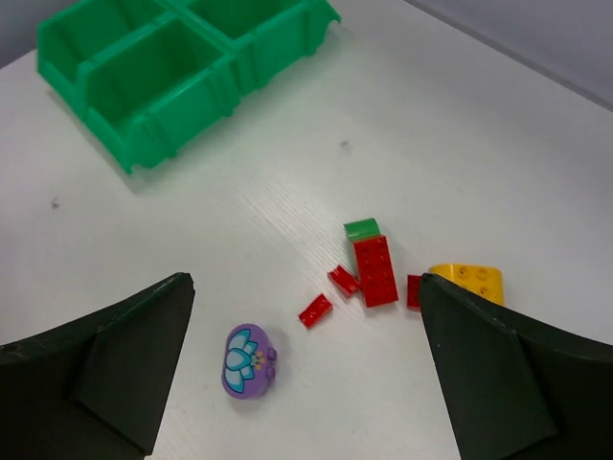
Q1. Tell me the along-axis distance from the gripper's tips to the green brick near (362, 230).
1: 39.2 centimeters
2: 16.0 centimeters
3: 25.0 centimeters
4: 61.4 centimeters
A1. 2: 16.0 centimeters

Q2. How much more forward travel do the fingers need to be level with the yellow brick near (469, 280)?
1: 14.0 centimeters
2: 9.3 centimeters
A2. 2: 9.3 centimeters

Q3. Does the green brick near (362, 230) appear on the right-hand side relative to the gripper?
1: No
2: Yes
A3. 2: Yes

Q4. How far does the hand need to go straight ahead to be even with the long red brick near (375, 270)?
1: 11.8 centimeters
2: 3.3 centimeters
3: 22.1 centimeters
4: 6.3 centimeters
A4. 1: 11.8 centimeters

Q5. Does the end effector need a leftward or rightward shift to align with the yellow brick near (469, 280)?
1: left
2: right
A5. 2: right

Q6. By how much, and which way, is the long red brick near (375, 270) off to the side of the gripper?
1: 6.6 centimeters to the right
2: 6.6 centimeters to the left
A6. 1: 6.6 centimeters to the right

